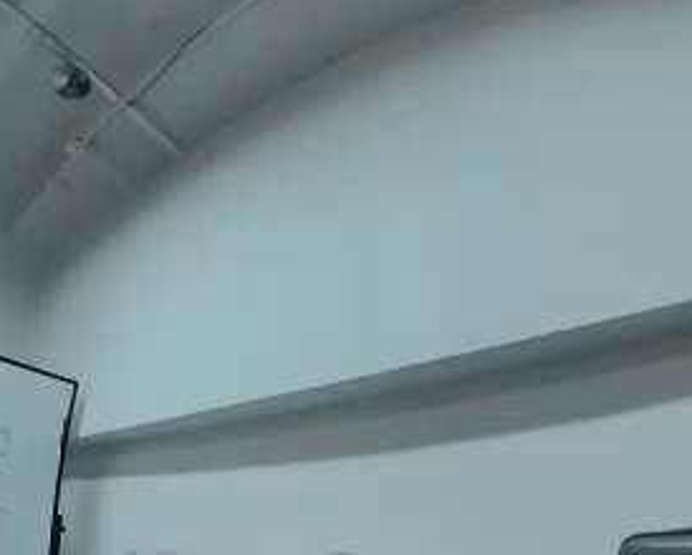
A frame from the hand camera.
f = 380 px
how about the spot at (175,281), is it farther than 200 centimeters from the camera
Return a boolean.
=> False
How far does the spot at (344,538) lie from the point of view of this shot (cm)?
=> 78.1 centimeters
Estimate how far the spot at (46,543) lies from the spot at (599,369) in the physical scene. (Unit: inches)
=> 72.0 inches
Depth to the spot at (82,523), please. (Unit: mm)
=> 1187 millimeters
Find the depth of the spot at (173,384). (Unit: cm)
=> 111.0 centimeters
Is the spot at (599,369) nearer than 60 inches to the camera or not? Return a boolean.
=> True
